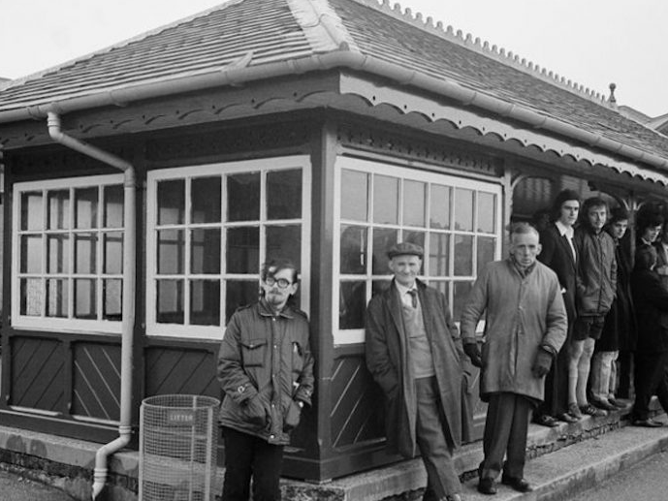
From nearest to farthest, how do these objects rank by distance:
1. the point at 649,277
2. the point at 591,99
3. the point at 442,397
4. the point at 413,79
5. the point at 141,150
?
the point at 413,79 < the point at 442,397 < the point at 141,150 < the point at 649,277 < the point at 591,99

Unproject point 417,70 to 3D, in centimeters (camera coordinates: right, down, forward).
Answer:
(48, -103, 474)

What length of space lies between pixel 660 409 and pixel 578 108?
3.59 metres

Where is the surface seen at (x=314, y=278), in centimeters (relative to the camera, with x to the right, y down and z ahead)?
(-13, 18, 537)

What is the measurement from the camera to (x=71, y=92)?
237 inches

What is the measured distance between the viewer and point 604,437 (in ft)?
25.7

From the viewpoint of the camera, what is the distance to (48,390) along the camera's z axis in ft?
23.9

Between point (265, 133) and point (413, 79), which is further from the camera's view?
point (265, 133)

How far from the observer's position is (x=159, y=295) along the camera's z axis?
644 cm

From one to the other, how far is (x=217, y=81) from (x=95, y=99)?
1.13 meters

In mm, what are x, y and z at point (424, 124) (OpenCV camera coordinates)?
(612, -852, 5602)

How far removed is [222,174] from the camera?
19.5ft

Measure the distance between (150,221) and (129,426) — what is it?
5.29ft

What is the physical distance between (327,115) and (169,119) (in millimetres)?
1076

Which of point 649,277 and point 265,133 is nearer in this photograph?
point 265,133

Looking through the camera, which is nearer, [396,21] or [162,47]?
[162,47]

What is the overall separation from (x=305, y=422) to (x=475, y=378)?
198cm

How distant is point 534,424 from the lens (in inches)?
288

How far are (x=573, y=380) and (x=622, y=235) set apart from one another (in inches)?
81.2

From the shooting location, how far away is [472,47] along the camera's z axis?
994 cm

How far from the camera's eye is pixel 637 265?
8469 millimetres

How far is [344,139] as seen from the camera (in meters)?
5.51

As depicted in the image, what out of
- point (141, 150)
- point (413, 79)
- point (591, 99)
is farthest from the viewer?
point (591, 99)
